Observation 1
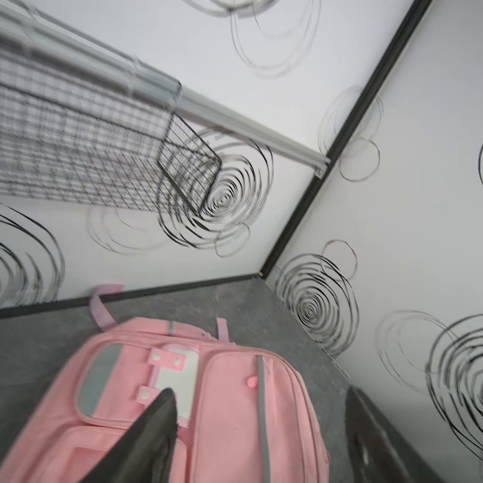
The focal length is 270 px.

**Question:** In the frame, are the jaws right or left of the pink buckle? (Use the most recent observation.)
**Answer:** Right.

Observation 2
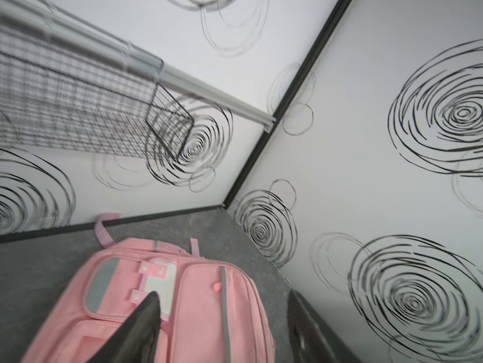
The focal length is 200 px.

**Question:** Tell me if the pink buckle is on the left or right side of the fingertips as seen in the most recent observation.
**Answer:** Left.

